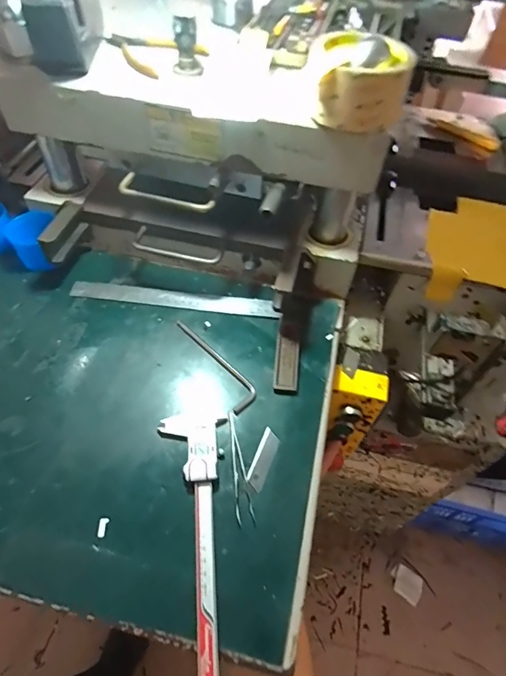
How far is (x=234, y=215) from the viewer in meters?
0.537

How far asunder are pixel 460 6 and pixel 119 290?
682 millimetres

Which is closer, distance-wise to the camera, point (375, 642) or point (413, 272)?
point (413, 272)

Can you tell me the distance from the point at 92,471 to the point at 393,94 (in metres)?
0.452

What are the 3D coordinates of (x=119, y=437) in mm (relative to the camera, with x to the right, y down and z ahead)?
(-139, 104, 434)

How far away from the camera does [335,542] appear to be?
1.231 meters

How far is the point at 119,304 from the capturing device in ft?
1.781

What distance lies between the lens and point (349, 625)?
1116 millimetres

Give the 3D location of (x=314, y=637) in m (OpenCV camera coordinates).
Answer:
(0.162, 0.786, 1.090)

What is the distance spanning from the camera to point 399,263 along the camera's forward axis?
52.0 cm

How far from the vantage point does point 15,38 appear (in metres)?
0.428

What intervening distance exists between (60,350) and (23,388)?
0.190 ft

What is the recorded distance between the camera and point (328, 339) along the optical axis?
52.7 centimetres

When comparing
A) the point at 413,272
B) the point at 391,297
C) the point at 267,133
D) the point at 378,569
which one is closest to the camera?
the point at 267,133

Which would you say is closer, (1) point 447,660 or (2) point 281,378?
(2) point 281,378

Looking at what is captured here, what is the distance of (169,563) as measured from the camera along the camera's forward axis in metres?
0.370

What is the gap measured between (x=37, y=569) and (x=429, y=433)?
58.1 cm

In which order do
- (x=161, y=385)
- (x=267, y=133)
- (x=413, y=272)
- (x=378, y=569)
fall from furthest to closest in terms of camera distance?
1. (x=378, y=569)
2. (x=413, y=272)
3. (x=161, y=385)
4. (x=267, y=133)

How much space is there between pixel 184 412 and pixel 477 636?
120.5cm

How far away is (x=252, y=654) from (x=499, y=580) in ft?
3.955

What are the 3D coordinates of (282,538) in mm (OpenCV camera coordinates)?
(27, 186, 386)

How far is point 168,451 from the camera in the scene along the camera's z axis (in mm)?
429

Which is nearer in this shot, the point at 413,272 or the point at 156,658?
the point at 413,272
